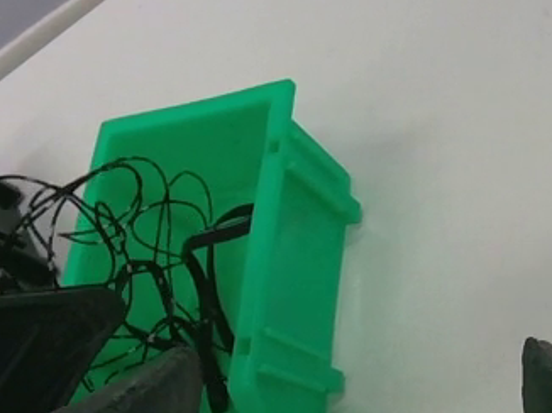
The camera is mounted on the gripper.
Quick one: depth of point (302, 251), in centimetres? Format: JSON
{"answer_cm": 31.3}
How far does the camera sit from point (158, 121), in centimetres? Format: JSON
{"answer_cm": 35.1}
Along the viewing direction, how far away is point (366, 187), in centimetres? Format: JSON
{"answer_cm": 35.8}
